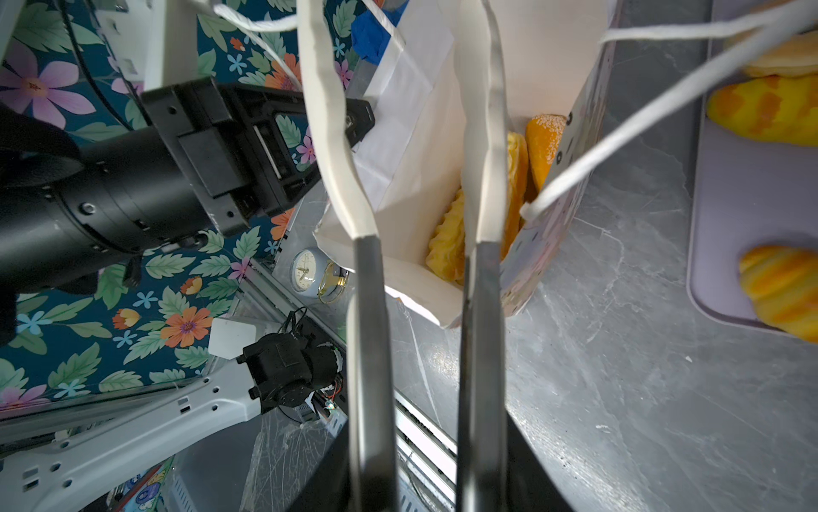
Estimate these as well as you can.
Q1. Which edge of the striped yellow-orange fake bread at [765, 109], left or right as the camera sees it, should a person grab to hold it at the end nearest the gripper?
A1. left

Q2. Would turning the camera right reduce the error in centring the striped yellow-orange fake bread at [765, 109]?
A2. yes

